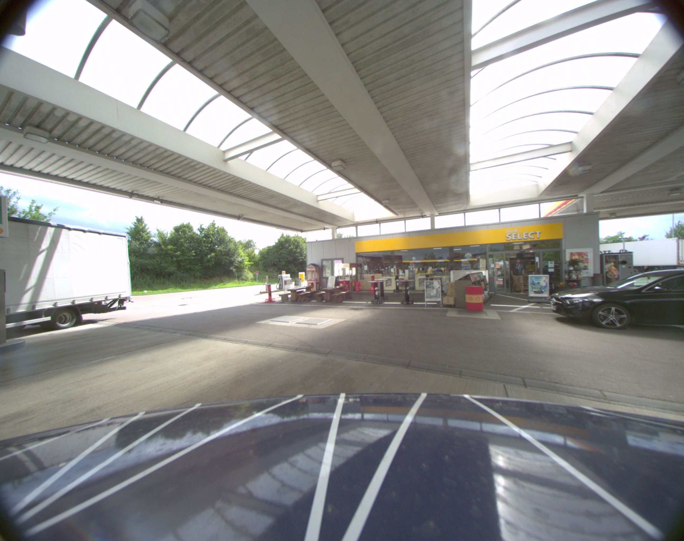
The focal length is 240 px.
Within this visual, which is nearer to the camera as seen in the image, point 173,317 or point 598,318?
point 598,318

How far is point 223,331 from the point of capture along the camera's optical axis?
7505 mm

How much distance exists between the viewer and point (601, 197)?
1246 centimetres

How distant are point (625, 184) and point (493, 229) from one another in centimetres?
499

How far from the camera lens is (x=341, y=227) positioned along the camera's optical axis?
1833 cm

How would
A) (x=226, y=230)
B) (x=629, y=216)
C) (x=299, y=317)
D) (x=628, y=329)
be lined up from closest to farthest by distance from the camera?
1. (x=628, y=329)
2. (x=299, y=317)
3. (x=629, y=216)
4. (x=226, y=230)

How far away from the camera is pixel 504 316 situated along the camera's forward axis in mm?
8465

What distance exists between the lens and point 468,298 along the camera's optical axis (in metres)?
8.77

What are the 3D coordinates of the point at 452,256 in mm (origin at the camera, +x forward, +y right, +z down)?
(21998, 9968, -1489)

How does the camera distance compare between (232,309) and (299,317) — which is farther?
(232,309)

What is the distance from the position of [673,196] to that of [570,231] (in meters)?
5.26

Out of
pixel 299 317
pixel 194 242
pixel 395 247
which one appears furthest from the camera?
pixel 194 242

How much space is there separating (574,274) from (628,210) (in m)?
9.57

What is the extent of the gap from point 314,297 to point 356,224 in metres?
6.16

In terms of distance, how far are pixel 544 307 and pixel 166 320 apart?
15715 millimetres

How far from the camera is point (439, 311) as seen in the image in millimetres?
9631

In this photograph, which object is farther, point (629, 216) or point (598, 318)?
point (629, 216)

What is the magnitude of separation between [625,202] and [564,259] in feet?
19.4

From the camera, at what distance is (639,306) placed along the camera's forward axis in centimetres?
568

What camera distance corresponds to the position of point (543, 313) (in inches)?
339

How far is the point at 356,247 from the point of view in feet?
56.8

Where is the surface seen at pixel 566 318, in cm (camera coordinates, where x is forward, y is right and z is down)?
(664, 617, 124)

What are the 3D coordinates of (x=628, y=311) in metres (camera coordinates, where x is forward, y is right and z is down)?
(5.83, 6.93, 0.94)
